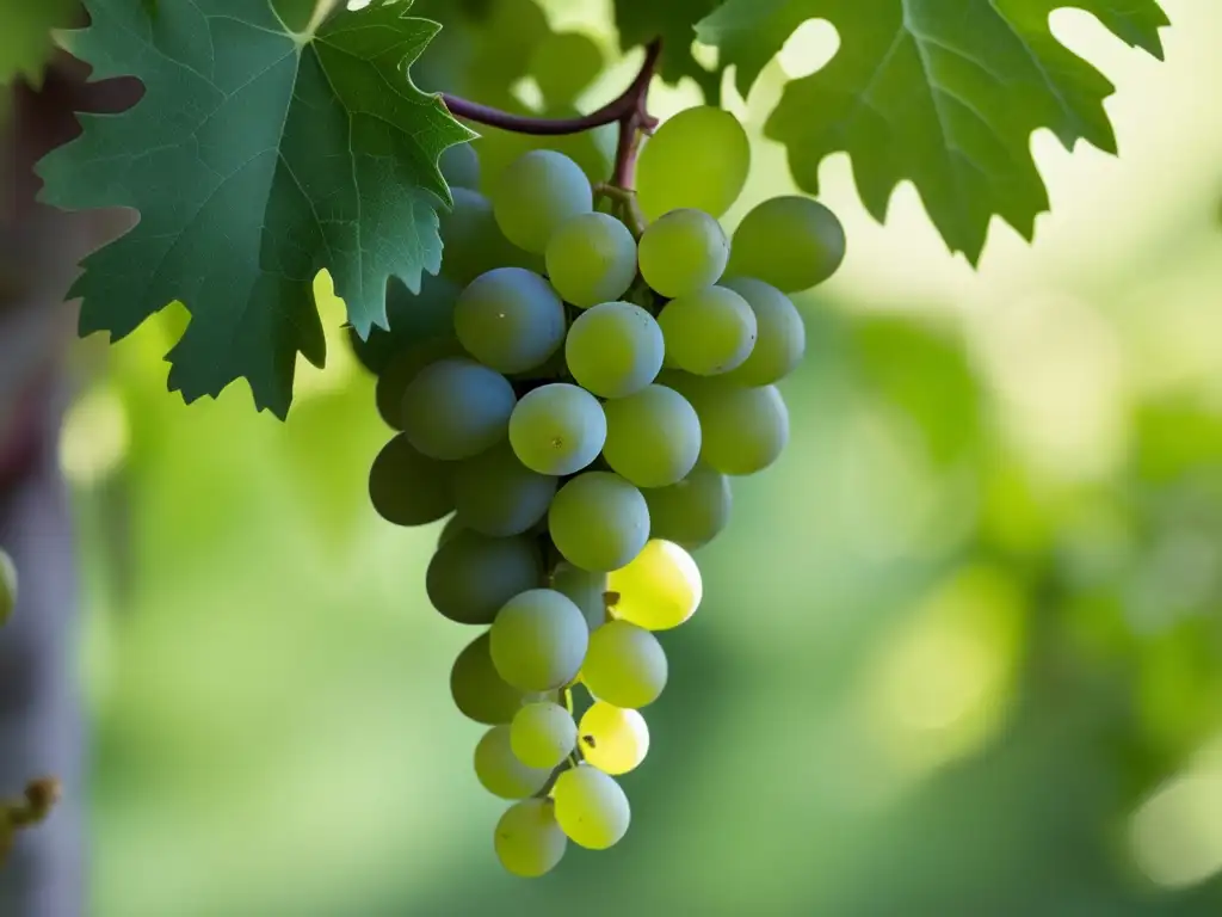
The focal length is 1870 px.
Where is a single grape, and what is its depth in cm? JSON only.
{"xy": [788, 244], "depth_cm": 31.4}
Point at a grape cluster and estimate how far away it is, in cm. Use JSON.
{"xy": [582, 444], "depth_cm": 28.4}
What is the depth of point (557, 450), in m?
0.28
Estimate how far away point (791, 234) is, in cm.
31.3
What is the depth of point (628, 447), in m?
0.29
